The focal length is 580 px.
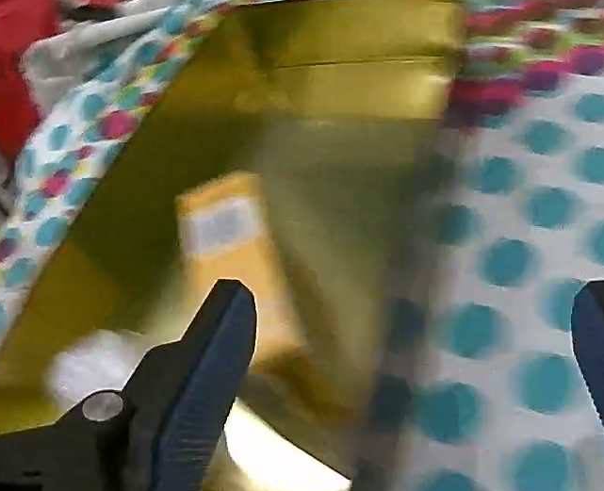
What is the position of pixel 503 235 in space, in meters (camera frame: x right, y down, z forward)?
(0.085, -0.003, 0.237)

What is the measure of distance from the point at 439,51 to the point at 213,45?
13.4 centimetres

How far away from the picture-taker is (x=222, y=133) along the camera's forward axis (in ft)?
1.115

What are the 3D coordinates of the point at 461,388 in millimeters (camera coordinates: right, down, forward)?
(56, 54, 202)

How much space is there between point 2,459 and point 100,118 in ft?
1.186

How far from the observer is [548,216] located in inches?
9.20

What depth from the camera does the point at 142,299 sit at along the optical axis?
0.278m

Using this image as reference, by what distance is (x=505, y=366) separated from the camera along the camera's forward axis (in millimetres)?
201

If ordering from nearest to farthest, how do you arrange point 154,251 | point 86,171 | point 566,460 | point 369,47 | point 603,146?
point 566,460 → point 603,146 → point 154,251 → point 369,47 → point 86,171

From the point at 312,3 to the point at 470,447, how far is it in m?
0.252

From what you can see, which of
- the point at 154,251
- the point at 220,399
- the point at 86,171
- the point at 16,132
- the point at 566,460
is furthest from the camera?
the point at 16,132

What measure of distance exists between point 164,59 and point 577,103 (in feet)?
0.983

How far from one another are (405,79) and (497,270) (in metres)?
0.141

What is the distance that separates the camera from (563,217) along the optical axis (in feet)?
0.757

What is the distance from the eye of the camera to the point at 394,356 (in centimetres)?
22.1

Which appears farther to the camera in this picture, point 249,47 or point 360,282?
point 249,47

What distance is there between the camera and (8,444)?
0.268ft

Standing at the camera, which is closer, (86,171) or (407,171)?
(407,171)

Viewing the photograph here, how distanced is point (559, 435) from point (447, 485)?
42 millimetres

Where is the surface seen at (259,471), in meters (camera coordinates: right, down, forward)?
(-0.018, 0.084, 0.205)

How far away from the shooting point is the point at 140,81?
415 mm

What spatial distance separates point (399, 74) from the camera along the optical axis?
322 mm
